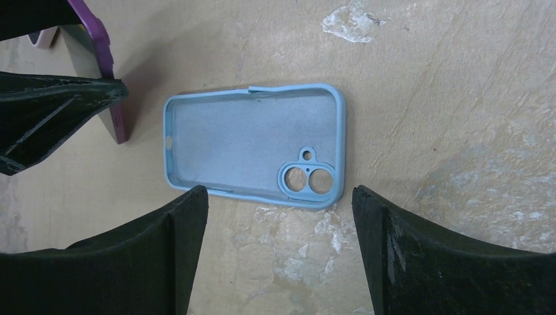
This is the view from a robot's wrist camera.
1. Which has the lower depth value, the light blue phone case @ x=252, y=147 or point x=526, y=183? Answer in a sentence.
Point x=526, y=183 is the nearer one.
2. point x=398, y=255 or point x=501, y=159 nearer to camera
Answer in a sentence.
Point x=398, y=255 is nearer.
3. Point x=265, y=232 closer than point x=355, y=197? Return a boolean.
false
